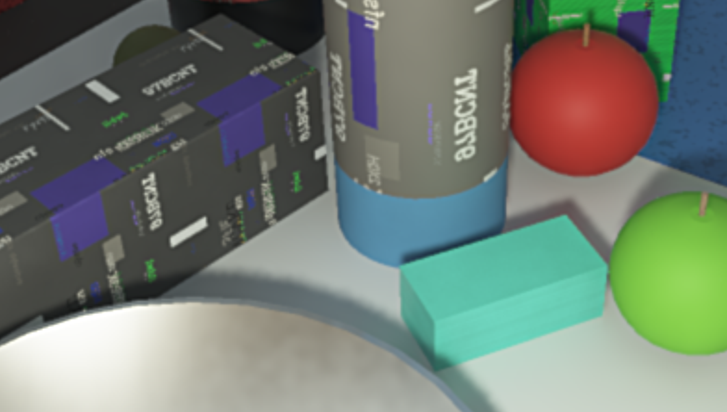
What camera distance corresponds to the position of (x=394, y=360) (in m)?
0.47

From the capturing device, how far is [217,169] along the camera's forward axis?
0.55 m

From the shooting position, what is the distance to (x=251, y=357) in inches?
19.56

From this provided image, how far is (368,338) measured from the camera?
0.48m

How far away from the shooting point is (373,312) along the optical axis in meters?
0.55

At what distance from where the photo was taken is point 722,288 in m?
0.49

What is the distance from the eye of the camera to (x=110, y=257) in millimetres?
532

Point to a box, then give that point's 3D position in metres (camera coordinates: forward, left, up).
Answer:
(82,199), at (0.508, 0.108, 0.003)
